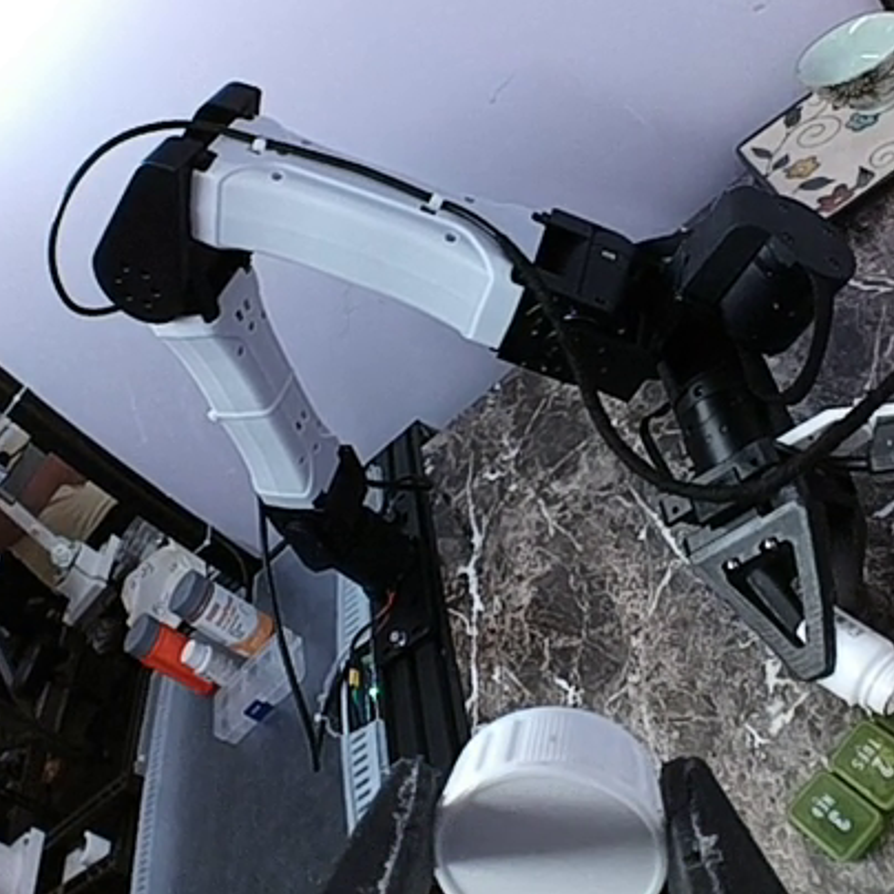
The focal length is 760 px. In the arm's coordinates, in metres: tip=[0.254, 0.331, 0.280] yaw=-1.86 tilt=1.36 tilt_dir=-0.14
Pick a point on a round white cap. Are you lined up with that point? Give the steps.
Round white cap: at (549, 844)
Where the gripper would land if lowered vertically: (548, 793)
Error right in the image ≈ 0.008 m
Error up in the image ≈ -0.011 m
Image right, in the arm's axes = (cos(yaw), sin(yaw)) = (cos(-1.86), sin(-1.86)) = (-0.285, -0.958)
Image up, in the arm's axes = (-sin(yaw), cos(yaw)) = (0.958, -0.285)
Move = error right × image right + error up × image up = 0.008 × (-0.285, -0.958) + (-0.011) × (0.958, -0.285) = (-0.013, -0.005) m
Target = tip + move = (0.254, 0.331) + (-0.013, -0.005) = (0.241, 0.326) m
Distance to move = √((-0.013)² + (-0.005)²) = 0.014 m
Lined up (within 0.02 m)? 0.014 < 0.02, so yes
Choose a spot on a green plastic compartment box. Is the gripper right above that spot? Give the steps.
Green plastic compartment box: at (828, 811)
Where the gripper would land if lowered vertically: (548, 793)
Error right in the image ≈ -0.032 m (measured parallel to the ground, though from here the point appears right of the landing spot)
Error up in the image ≈ 0.066 m (measured parallel to the ground, though from here the point appears below the landing spot)
Image right, in the arm's axes = (cos(yaw), sin(yaw)) = (cos(-1.86), sin(-1.86)) = (-0.285, -0.958)
Image up, in the arm's axes = (-sin(yaw), cos(yaw)) = (0.958, -0.285)
Move = error right × image right + error up × image up = -0.032 × (-0.285, -0.958) + 0.066 × (0.958, -0.285) = (0.072, 0.012) m
Target = tip + move = (0.254, 0.331) + (0.072, 0.012) = (0.326, 0.343) m
Distance to move = √(0.072² + 0.012²) = 0.073 m
Lined up (within 0.02 m)? 0.073 ≥ 0.02, so no
